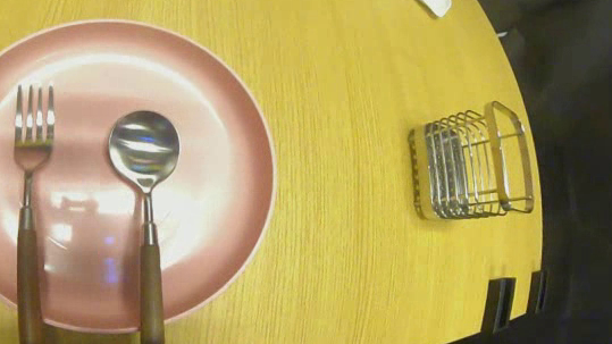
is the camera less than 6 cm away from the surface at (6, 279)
no
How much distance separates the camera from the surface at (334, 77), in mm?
341 mm
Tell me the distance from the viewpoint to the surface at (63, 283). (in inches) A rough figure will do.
6 in
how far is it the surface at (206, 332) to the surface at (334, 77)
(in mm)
268 mm
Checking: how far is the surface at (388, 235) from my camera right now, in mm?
332 mm
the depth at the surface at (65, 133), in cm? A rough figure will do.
18 cm
